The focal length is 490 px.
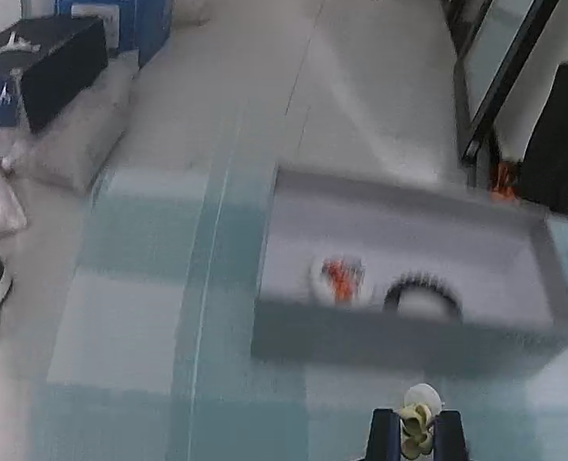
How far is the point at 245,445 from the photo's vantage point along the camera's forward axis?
9.12 inches

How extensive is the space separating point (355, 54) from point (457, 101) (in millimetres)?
379

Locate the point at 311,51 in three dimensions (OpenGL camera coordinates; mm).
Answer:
(62, 573, -1493)

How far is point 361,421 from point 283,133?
37.99 inches

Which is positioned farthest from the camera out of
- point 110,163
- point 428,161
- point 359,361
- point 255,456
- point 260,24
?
point 260,24

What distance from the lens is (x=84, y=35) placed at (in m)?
0.923

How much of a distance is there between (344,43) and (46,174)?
1080mm

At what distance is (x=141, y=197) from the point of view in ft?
1.116

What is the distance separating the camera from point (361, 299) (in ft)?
0.975

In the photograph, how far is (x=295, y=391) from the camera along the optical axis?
25.5 cm

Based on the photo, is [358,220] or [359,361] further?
[358,220]

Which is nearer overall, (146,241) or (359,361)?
(359,361)

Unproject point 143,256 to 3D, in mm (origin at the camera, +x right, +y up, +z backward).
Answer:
(-91, -14, -305)

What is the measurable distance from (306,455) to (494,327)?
0.389 ft

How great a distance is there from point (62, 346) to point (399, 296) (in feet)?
0.687

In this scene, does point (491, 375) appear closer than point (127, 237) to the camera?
Yes

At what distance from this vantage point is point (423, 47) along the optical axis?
167.2 centimetres

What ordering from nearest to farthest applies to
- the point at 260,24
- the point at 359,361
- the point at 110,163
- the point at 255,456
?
the point at 255,456
the point at 359,361
the point at 110,163
the point at 260,24

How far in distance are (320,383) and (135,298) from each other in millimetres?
121

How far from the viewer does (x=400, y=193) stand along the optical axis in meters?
0.296

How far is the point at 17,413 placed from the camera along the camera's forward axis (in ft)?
2.047

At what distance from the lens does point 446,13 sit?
6.482ft

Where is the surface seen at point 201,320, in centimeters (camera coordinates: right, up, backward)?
(-4.9, -5.1, -27.9)
